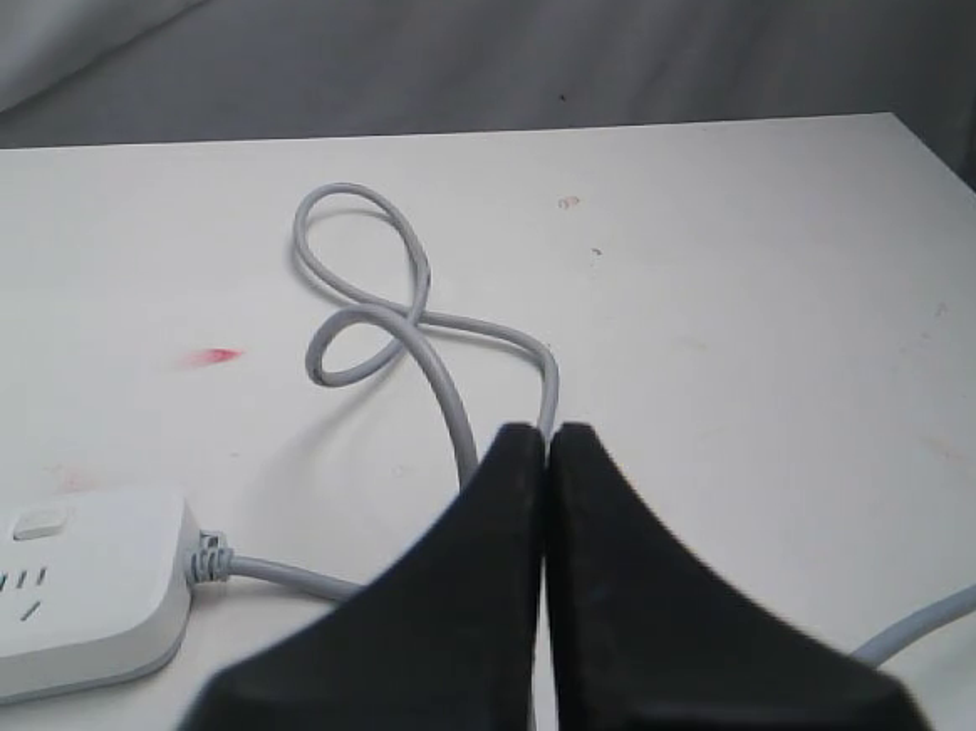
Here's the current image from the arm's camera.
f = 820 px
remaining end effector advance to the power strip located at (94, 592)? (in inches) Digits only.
5.0
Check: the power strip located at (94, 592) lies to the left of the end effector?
Yes
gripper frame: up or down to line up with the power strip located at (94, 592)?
down
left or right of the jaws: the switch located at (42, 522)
left
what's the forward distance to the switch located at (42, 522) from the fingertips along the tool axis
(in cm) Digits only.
15.8
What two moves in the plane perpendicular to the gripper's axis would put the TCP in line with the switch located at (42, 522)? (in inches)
left by 7.1, down by 4.4
